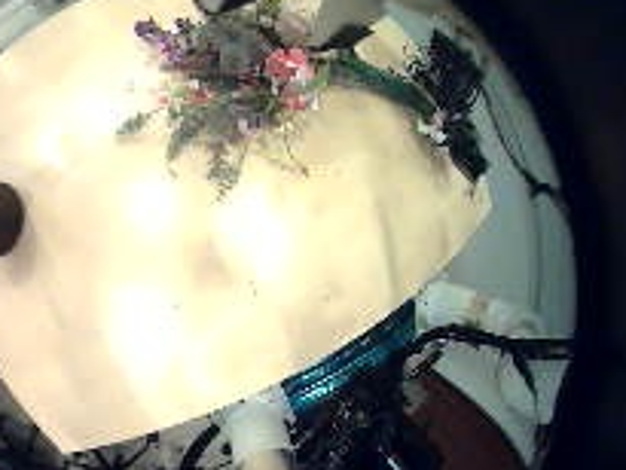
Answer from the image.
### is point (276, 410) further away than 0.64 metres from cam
no

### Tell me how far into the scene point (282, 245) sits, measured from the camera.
0.316 metres

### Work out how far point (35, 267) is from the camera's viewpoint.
0.142 metres

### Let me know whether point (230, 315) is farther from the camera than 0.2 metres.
yes

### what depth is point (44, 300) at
0.144 metres

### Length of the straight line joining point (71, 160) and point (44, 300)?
0.208 metres

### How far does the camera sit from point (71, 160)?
0.183 metres

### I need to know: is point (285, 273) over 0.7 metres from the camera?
no

